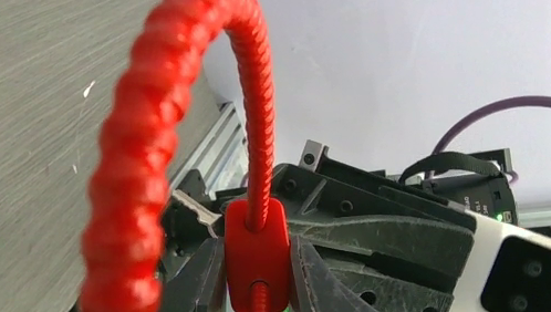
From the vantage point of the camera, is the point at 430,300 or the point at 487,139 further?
the point at 487,139

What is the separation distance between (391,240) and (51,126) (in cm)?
34.2

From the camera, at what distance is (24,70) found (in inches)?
16.24

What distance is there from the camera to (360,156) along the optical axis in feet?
2.759

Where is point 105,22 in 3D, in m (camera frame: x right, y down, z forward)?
(-0.189, -0.148, 0.535)

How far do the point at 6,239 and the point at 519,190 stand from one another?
2.552 feet

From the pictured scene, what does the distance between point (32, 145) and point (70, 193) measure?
0.190 feet

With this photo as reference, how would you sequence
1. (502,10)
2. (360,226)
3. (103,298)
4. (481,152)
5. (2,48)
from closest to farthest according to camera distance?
(103,298) → (360,226) → (2,48) → (502,10) → (481,152)

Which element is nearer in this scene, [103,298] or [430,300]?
[103,298]

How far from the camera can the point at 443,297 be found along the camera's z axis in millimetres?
218

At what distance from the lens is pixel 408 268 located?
0.217 meters

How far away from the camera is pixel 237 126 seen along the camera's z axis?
0.852m

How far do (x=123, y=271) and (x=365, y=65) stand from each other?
750 mm

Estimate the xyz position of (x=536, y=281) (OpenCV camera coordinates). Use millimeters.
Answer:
(122, 59, 222)

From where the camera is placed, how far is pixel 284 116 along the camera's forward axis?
82.9 cm

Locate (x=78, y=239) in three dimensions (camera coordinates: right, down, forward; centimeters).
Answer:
(-18.5, 7.8, 43.8)

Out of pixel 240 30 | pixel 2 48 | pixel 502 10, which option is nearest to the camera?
pixel 240 30

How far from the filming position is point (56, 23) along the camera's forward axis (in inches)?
18.11

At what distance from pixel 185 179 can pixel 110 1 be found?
237mm

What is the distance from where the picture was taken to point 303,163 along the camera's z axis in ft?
0.837

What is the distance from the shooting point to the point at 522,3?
0.688 meters

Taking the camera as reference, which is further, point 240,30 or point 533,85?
point 533,85

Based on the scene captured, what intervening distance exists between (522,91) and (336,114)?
285mm
